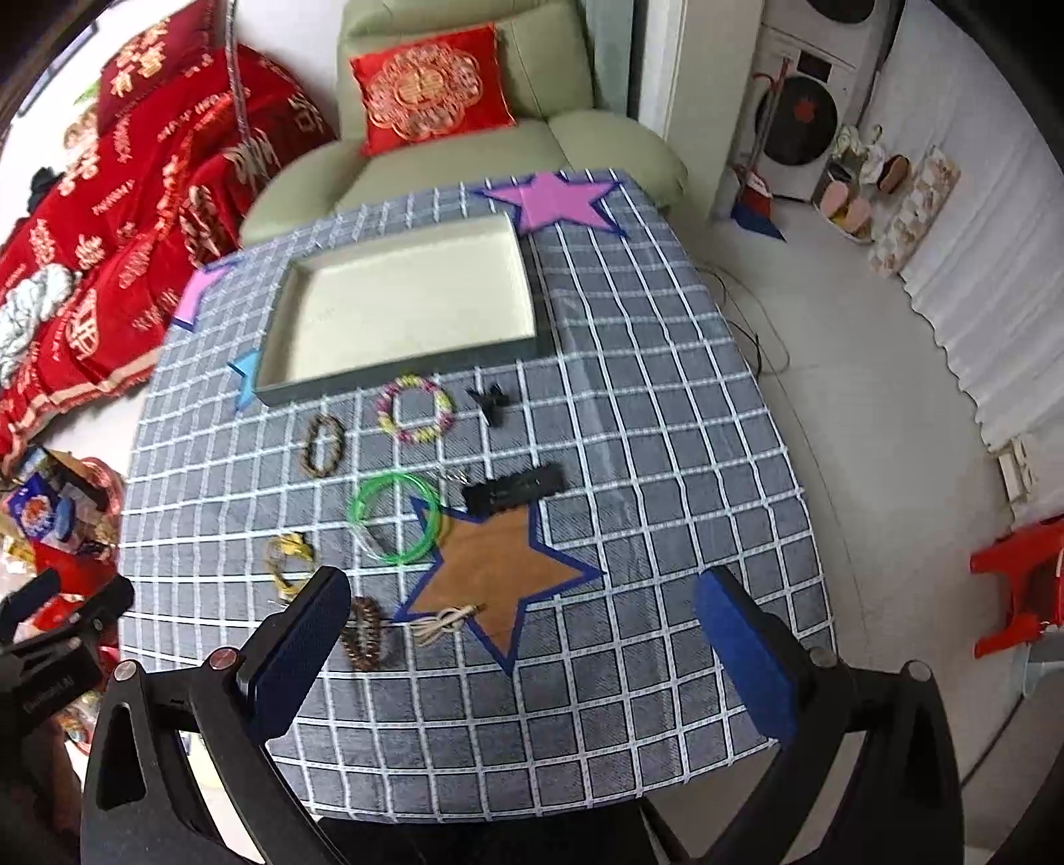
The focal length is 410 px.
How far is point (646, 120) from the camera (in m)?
0.952
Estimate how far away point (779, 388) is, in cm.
100.6
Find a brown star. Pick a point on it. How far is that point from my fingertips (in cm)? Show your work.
Where the fingertips would meet: pixel (525, 567), depth ≈ 12.9 cm
Brown star: pixel (493, 565), depth ≈ 30.9 cm
Ahead = object depth − fingertip depth = 30.9 − 12.9 = 18.0 cm
Right of the fingertips ≈ -2.3 cm
Down from the fingertips ≈ 5.0 cm
Total distance = √(ahead² + right² + down²) = √(18.0² + (-2.3)² + 5.0²) = 18.8 cm
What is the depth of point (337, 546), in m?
0.317
